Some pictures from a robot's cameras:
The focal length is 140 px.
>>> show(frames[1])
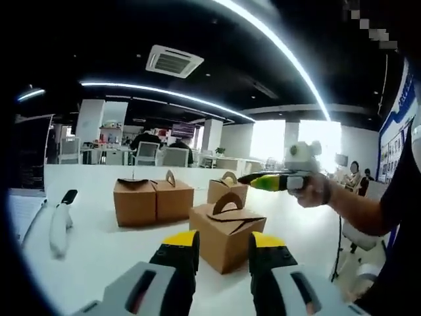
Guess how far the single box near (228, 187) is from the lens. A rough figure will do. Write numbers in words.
four hundred sixteen millimetres
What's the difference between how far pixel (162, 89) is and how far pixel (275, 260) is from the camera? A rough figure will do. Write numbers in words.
three thousand one hundred twenty-six millimetres
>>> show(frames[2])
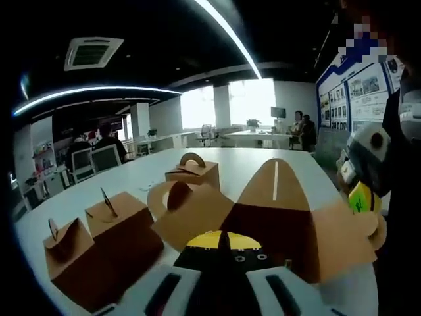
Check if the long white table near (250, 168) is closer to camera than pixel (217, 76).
yes
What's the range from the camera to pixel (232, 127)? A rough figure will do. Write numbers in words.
four thousand four hundred forty-eight millimetres
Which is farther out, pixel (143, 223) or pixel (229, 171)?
pixel (229, 171)
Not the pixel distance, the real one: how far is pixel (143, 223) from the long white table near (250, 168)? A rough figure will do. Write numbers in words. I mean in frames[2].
four hundred sixty-eight millimetres
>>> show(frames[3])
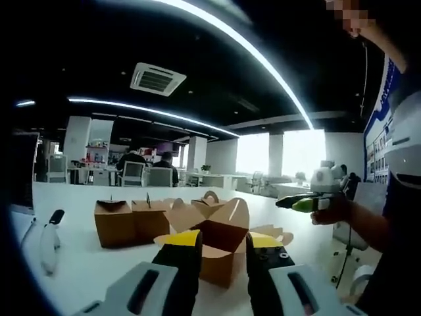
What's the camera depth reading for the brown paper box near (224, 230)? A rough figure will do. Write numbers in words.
two hundred seventy-three millimetres
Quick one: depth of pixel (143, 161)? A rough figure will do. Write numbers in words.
two thousand five hundred one millimetres
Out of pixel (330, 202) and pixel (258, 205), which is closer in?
pixel (330, 202)
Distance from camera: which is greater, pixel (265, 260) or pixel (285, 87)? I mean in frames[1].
pixel (285, 87)
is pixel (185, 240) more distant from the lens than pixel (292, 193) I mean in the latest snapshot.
no
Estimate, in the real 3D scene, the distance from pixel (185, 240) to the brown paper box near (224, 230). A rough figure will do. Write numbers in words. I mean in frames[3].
one hundred ninety-nine millimetres
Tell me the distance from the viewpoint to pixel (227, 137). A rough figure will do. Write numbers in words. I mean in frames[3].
five thousand five hundred three millimetres
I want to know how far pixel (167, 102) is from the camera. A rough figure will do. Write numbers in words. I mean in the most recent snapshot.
three thousand two hundred forty-eight millimetres
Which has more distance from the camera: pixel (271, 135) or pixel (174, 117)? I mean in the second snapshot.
pixel (174, 117)
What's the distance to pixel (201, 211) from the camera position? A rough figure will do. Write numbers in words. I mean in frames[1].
two hundred twenty-two millimetres
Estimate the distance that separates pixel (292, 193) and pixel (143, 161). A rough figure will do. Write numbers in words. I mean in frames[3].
two thousand nine hundred forty-two millimetres
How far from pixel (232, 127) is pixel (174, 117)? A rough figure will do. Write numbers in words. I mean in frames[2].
two thousand four hundred thirty-one millimetres
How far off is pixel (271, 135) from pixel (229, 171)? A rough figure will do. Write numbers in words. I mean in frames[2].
one thousand eight hundred ninety-eight millimetres
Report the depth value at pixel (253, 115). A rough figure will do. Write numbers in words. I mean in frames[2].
four thousand one hundred fifty-two millimetres
